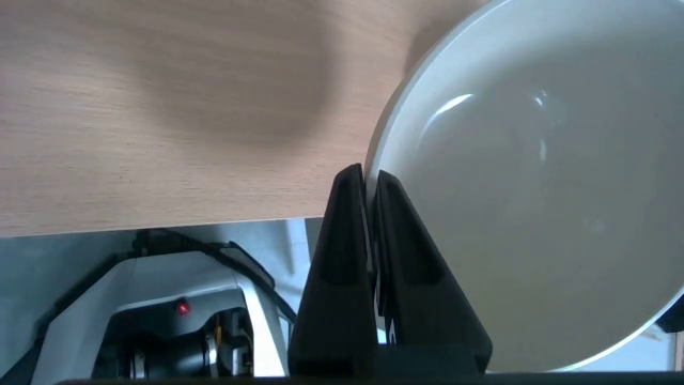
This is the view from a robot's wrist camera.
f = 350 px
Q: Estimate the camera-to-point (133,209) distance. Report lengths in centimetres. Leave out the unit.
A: 14.5
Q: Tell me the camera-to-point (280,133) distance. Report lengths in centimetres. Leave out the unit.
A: 19.0
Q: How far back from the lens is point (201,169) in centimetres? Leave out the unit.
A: 16.3
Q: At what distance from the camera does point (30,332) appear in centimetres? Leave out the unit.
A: 75.9
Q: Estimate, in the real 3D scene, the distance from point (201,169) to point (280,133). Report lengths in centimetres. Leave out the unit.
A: 4.8
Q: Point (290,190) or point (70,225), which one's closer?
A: point (70,225)
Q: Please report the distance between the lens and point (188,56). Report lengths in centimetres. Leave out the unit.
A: 15.5
